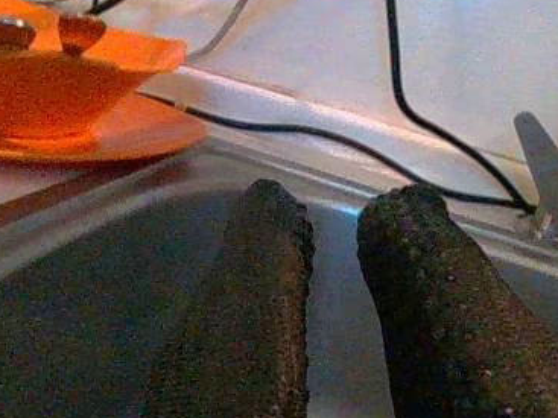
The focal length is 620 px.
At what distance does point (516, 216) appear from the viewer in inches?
16.90

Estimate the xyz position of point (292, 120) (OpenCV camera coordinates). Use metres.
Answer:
(0.011, -0.070, 0.482)

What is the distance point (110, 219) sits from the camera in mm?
301

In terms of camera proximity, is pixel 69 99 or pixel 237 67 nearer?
pixel 69 99

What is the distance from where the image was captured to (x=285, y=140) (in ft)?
1.58

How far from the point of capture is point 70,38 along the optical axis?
275mm

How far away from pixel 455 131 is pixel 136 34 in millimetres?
247

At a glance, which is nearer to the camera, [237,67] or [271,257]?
[271,257]

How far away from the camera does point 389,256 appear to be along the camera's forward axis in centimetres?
8.6

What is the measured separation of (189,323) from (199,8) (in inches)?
17.60

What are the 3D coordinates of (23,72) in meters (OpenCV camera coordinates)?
(-0.123, -0.066, 0.291)

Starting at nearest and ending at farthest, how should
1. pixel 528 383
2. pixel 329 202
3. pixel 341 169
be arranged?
1. pixel 528 383
2. pixel 329 202
3. pixel 341 169

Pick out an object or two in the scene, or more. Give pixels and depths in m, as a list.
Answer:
- orange plate [98, 129]: 0.384 m
- orange bowl [9, 58]: 0.280 m

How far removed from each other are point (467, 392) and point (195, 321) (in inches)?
1.19

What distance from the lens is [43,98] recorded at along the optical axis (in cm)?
31.6

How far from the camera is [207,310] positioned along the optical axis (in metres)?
0.07

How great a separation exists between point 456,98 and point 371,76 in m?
0.07

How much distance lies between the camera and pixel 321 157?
0.47m
